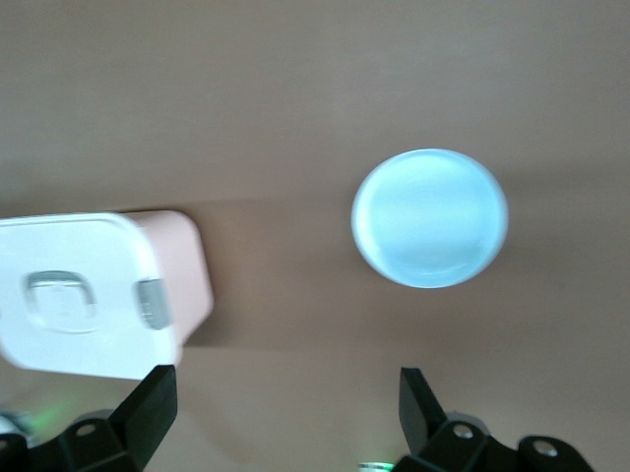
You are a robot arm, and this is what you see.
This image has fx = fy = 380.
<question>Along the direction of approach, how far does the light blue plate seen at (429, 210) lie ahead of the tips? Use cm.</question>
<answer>33.9</answer>
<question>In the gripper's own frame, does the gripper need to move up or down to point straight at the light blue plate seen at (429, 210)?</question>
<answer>up</answer>
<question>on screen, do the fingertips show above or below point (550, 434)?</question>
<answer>above</answer>
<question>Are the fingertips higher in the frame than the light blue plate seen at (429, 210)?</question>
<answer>no</answer>
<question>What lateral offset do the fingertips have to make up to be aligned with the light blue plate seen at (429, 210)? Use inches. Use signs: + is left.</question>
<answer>-6.3</answer>
